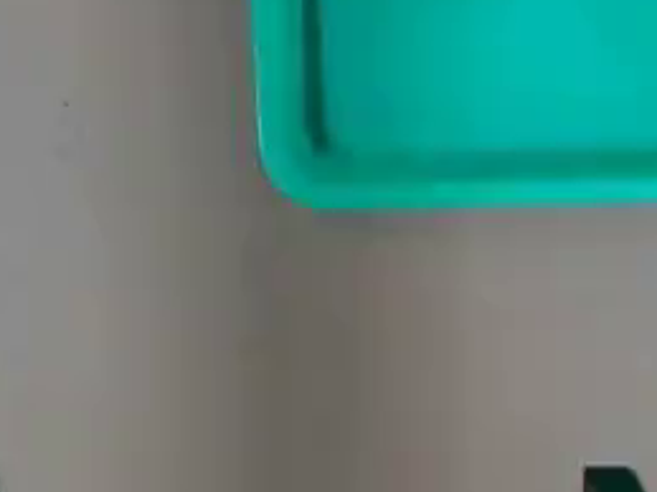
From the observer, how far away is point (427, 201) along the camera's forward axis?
1.791ft

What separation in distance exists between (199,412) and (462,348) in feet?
0.546

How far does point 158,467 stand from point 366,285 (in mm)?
178

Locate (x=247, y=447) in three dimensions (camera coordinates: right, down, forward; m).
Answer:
(-0.050, 0.123, 0.626)

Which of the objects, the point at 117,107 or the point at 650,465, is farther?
the point at 650,465

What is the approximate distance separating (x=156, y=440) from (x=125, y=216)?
0.470 ft

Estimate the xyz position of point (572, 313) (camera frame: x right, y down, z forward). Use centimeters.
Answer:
(14.4, 3.9, 58.5)

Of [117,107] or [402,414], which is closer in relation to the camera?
[117,107]

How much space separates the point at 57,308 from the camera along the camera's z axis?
60.8 centimetres

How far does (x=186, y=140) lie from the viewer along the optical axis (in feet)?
1.875

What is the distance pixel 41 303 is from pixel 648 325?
363 mm

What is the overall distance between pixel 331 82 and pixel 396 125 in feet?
0.148

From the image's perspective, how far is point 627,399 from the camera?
598 millimetres

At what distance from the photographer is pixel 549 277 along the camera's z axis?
0.579m

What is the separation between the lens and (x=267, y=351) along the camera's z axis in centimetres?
60.6

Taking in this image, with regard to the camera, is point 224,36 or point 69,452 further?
point 69,452

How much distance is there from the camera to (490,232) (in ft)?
1.883

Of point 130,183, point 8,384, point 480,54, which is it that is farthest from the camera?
point 8,384

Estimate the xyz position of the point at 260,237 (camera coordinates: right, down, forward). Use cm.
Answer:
(-4.0, -0.6, 58.5)

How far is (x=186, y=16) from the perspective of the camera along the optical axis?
1.804ft

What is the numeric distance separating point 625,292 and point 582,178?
0.277 feet

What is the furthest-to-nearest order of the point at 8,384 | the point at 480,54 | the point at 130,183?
the point at 8,384, the point at 130,183, the point at 480,54

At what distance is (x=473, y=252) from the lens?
578mm
